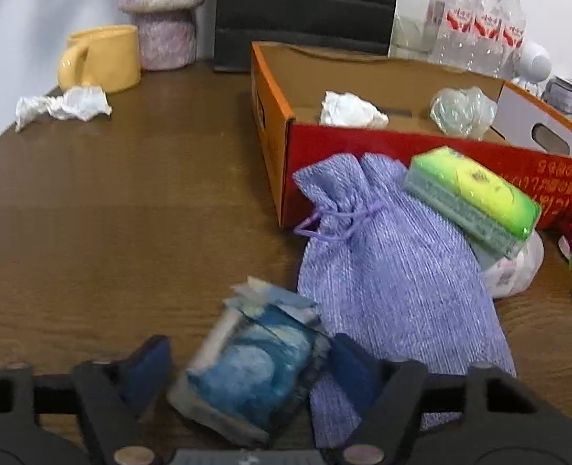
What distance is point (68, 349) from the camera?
15.6 cm

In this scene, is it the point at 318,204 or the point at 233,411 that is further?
the point at 318,204

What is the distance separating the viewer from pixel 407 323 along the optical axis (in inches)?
6.10

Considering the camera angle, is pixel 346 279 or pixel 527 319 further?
pixel 527 319

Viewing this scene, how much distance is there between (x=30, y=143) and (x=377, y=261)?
341 mm

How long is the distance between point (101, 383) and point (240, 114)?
34.7 cm

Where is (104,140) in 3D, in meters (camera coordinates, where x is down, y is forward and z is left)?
(-0.086, 0.327, 0.165)

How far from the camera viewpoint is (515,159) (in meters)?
0.228

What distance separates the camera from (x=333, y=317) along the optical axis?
0.547ft

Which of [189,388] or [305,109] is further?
[305,109]

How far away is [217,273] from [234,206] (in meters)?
0.064

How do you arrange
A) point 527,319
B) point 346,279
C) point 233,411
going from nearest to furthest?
point 233,411 < point 346,279 < point 527,319

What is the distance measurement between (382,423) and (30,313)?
0.593ft

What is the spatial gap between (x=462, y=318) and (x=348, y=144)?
0.110m

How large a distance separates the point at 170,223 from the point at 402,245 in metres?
0.142

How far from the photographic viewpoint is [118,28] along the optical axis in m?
0.450

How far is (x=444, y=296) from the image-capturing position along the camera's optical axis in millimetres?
156

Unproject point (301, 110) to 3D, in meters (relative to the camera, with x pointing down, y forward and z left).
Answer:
(-0.133, 0.414, -0.018)

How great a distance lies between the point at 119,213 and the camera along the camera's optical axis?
24.1 centimetres

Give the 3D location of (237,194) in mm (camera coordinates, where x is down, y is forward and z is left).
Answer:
(-26, 269, 33)

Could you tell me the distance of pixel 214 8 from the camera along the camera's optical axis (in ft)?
1.803

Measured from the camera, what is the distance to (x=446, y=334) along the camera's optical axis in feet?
0.491

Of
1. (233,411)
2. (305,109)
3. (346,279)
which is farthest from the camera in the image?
(305,109)
